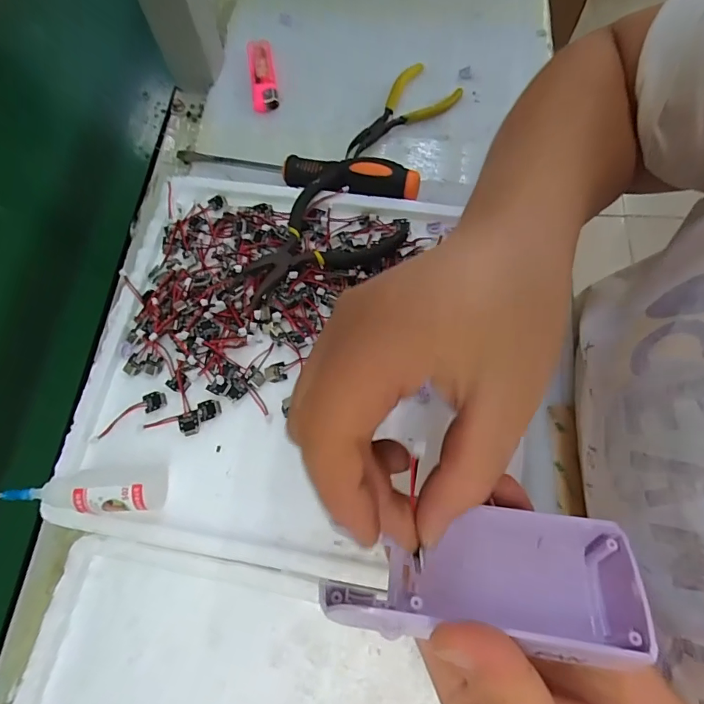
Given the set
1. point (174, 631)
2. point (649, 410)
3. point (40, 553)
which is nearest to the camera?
point (649, 410)

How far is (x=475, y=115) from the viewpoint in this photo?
38.6cm

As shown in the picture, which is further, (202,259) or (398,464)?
(202,259)

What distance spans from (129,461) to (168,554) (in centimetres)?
6.3

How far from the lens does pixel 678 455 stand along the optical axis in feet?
0.57

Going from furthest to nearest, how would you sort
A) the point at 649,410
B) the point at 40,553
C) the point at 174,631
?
the point at 40,553 > the point at 174,631 > the point at 649,410

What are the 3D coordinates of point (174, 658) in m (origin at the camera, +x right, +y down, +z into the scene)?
(-0.095, 0.164, 0.242)

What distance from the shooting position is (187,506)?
0.27 metres

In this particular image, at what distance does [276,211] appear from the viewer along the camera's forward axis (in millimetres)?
338

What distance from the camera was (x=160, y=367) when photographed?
0.30m

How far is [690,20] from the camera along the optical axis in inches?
8.28

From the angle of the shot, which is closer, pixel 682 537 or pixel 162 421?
pixel 682 537

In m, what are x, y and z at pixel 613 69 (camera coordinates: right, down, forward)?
(0.143, -0.155, 0.247)

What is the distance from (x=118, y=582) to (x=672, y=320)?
307 mm

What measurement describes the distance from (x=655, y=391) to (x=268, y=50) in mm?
408

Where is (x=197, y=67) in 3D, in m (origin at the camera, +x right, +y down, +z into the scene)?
(-0.133, -0.245, 0.388)

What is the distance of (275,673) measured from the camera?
23.7 centimetres

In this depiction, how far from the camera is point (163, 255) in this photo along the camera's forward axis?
1.074 ft

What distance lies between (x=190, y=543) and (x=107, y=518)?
51mm

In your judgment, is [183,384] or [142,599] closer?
[142,599]

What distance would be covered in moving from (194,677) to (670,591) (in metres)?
0.23

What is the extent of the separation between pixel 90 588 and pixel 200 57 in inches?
15.79

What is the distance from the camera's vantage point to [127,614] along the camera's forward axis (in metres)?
0.25
